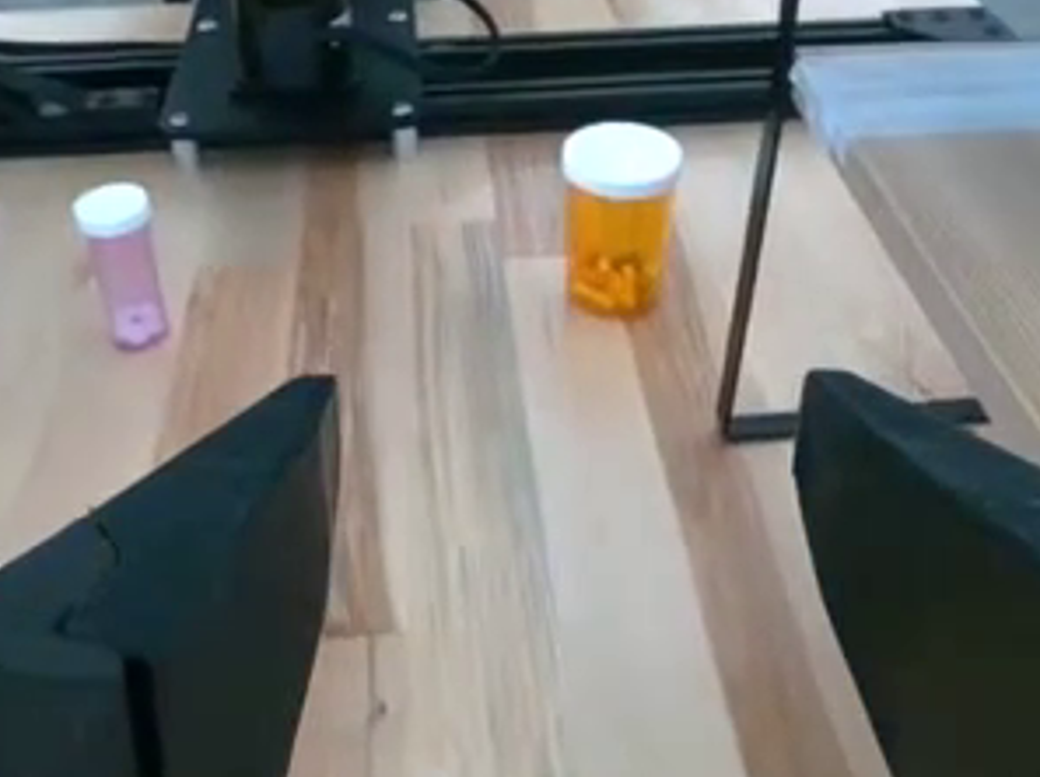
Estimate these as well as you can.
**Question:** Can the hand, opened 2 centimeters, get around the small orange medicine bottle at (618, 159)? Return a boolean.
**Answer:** false

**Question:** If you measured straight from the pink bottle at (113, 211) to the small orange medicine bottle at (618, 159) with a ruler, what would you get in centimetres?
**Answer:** 18.9

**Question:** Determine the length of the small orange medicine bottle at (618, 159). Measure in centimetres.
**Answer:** 7.6

